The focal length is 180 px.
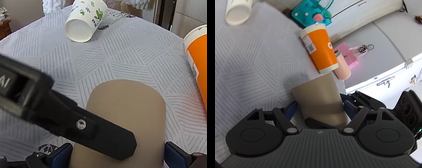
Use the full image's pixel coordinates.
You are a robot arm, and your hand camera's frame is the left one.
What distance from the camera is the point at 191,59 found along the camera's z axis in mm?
236

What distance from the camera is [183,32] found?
0.93m

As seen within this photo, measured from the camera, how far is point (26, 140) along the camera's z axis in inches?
7.63

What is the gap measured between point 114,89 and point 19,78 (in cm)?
8.7

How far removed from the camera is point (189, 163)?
0.09 m

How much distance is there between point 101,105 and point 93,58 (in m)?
0.17

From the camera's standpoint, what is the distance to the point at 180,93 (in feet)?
0.78

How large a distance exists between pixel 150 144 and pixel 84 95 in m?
0.14

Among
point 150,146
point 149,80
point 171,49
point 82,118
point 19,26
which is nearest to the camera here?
point 82,118

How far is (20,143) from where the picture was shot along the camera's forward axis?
0.19 metres

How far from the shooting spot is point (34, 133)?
0.20 metres

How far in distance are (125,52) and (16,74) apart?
26.2 centimetres

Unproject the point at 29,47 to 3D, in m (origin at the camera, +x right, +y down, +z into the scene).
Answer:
(-0.144, -0.073, 0.332)

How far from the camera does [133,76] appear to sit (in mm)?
262

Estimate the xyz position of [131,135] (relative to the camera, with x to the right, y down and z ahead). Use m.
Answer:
(0.016, 0.029, 0.099)

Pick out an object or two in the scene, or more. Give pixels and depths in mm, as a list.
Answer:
- tan paper cup [136, 107]: 124 mm
- white printed cup [85, 17]: 298 mm
- round grey-patterned tablecloth [127, 61]: 288 mm

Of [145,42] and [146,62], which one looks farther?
[145,42]

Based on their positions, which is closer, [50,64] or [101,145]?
[101,145]
